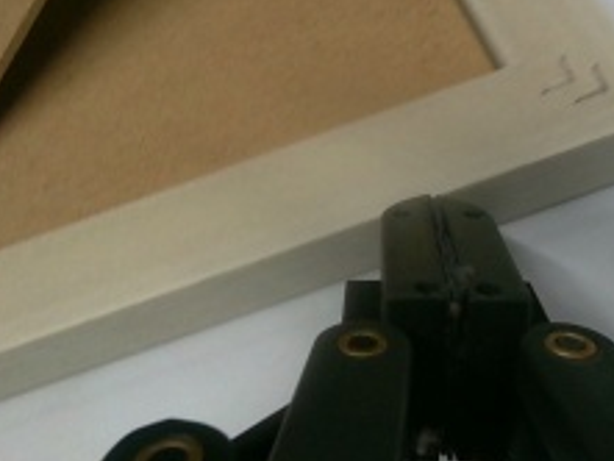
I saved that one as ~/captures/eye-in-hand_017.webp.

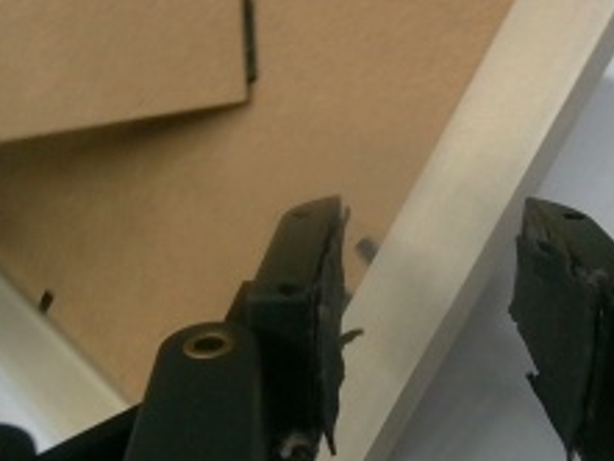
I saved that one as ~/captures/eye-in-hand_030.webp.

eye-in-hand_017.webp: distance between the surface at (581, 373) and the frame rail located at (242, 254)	62 mm
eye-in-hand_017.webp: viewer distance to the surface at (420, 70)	144 mm
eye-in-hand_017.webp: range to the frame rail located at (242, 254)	108 mm
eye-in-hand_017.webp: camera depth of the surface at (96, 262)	120 mm
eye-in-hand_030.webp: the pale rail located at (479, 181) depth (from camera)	130 mm
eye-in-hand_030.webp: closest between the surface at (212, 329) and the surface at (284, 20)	the surface at (212, 329)
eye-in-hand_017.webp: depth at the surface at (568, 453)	59 mm
